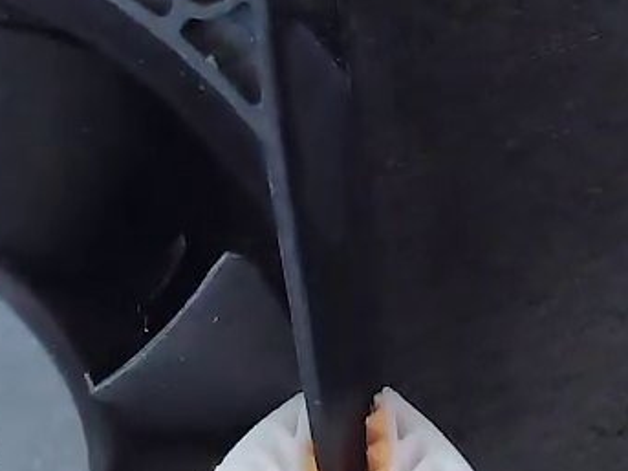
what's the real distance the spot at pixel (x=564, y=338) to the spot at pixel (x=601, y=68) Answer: My estimate is 3.5 cm.
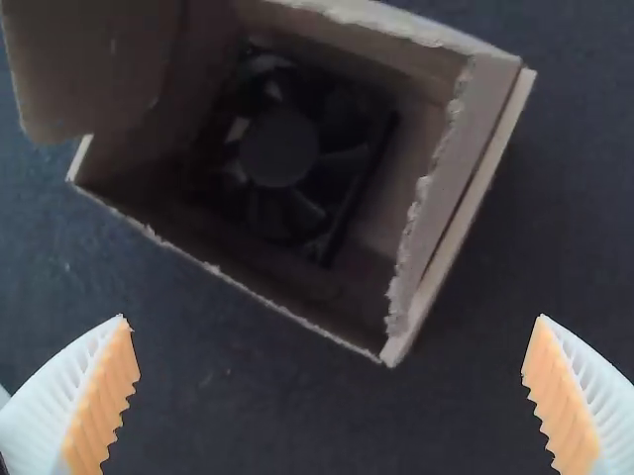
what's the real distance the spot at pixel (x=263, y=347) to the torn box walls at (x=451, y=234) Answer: My estimate is 14.5 cm.
